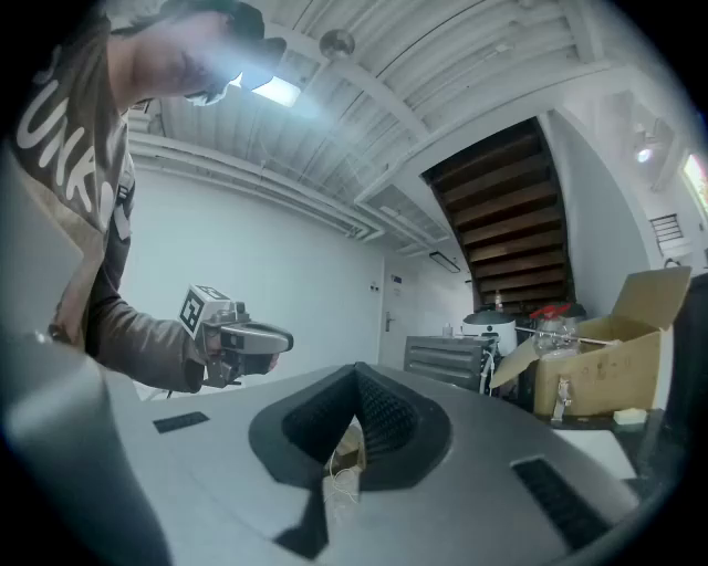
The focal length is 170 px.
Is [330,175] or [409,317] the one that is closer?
[330,175]

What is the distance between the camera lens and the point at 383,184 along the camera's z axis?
5.446 feet

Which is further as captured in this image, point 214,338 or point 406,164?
point 406,164

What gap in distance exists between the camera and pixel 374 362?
2592 millimetres

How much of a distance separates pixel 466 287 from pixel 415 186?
433.2 cm

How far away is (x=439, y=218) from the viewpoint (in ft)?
6.854

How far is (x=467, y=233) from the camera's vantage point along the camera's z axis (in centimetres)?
184.2

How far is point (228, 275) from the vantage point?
1.535 m

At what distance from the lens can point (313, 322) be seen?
2066 millimetres

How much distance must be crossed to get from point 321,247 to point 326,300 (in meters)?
0.747

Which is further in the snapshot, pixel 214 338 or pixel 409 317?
pixel 409 317

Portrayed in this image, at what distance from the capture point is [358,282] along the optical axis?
2622mm

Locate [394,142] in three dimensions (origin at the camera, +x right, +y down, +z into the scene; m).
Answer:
(0.399, -1.407, 1.376)

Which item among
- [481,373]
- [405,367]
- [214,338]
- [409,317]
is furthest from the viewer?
[409,317]

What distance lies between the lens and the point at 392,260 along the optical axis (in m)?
3.226

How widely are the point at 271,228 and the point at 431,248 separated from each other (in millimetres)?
2658

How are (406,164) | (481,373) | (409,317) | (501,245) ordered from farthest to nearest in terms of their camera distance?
(409,317) > (501,245) > (406,164) > (481,373)

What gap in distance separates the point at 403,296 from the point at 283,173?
2.931 meters

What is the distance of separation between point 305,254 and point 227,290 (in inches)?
40.80

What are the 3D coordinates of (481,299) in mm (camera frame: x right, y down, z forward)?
(1959, 279, 2210)

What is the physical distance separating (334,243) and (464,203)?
178.5cm

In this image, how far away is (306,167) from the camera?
1.776 meters

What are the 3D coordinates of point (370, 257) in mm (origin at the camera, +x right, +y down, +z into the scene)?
(263, -417, 2861)
